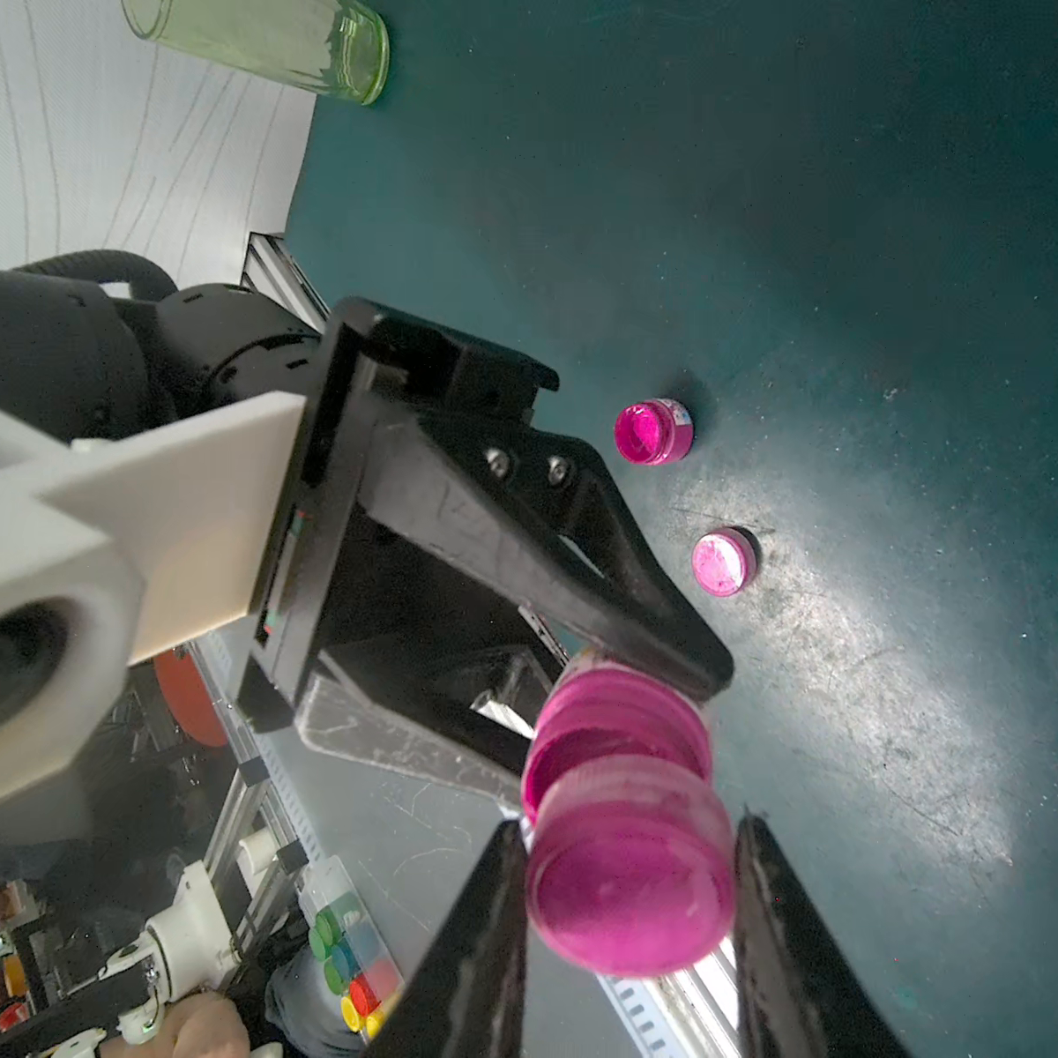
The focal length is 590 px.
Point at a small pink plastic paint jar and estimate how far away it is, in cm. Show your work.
Location: (629, 872)
Edges: (528, 866), (731, 866)
Size in pixels = 731 - 528 = 203 px
True size ≈ 2.9 cm
Distance from the camera = focal length · true size / size in pixels = 590 · 2.9 / 203 = 8.4 cm
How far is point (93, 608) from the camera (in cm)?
7.4
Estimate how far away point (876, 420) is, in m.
0.272
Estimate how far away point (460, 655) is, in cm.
15.0
